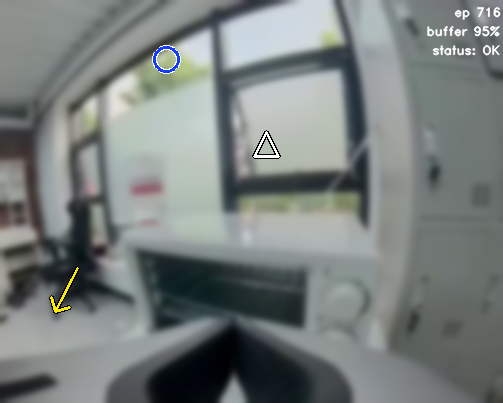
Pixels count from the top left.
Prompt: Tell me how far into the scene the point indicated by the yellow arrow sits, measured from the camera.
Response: 1.37m.

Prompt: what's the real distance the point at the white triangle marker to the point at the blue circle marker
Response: 1.41m.

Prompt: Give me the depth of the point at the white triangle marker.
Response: 1.53m.

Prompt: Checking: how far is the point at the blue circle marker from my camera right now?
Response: 1.74m.

